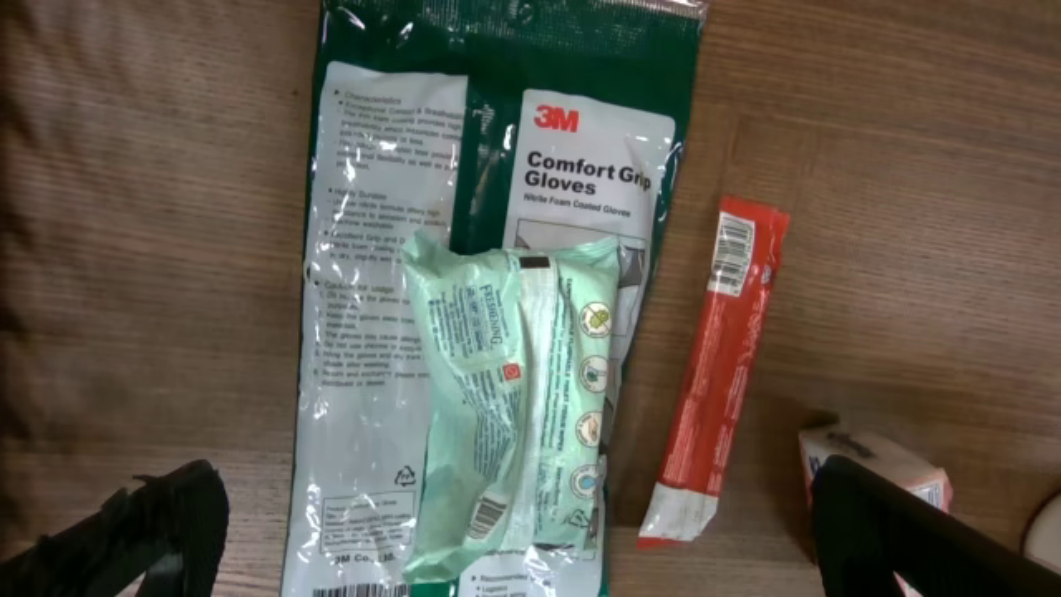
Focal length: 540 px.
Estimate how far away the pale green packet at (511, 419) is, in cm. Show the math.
True size ≈ 10.8 cm
Edges: (511, 249), (511, 548)
Size in pixels = 548 - 249 = 299 px
Depth = focal length · true size / size in pixels = 540 · 10.8 / 299 = 19.5 cm
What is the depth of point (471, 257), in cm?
18.1
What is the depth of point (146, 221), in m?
0.200
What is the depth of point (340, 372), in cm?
19.5
